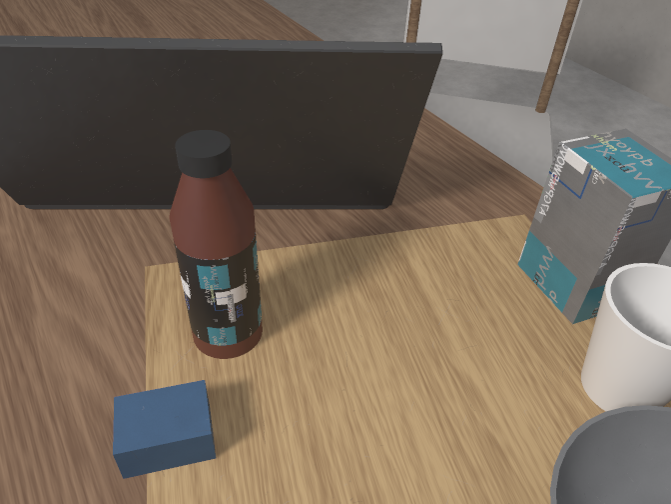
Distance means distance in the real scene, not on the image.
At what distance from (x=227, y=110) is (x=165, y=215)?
17.0 cm

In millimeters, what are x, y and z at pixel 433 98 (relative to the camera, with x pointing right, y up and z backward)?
(278, 435, -1617)

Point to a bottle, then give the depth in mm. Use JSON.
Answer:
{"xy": [216, 247], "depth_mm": 333}

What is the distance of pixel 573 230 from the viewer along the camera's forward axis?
41.4cm

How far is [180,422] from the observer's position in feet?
1.090

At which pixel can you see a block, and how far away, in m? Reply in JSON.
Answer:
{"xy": [162, 429], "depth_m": 0.328}

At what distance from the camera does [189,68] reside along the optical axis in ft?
1.137

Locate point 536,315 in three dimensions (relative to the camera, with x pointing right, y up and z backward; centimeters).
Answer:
(15.7, -4.9, -44.5)

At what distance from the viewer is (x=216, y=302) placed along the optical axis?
36.3 cm

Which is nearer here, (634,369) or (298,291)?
(634,369)

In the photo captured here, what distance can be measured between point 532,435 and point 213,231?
0.239 metres

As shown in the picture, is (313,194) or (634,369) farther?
(313,194)

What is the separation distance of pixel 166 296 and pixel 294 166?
144mm

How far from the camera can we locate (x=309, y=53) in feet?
1.105

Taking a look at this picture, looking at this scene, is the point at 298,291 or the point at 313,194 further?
the point at 313,194

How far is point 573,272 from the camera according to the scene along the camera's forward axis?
0.424 meters

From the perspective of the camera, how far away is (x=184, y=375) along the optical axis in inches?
15.36

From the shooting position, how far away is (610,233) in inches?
15.03

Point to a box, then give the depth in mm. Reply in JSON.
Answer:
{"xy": [602, 216], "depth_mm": 385}

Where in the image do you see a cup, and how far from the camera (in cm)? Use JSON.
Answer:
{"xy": [666, 319], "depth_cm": 38.1}

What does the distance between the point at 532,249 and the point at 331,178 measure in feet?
0.576
